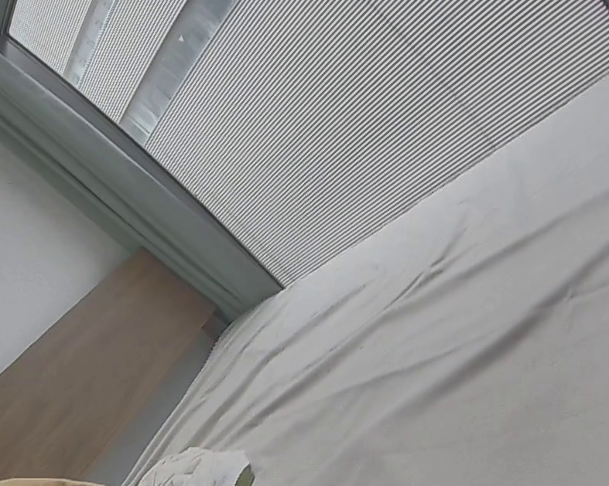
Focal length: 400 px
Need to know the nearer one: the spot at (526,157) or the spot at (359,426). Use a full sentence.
Between the spot at (359,426) and the spot at (526,157), the nearer to the camera turns out to be the spot at (359,426).
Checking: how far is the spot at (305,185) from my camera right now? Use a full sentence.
From the viewpoint of this photo, the spot at (305,185) is 1.374 metres away.
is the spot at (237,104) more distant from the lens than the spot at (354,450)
yep
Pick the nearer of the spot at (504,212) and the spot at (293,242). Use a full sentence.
Checking the spot at (504,212) against the spot at (293,242), the one with less depth is the spot at (504,212).
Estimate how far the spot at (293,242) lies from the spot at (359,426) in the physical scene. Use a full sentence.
In the real scene, the spot at (359,426) and the spot at (293,242) are separated by 1.011 metres, point to point.
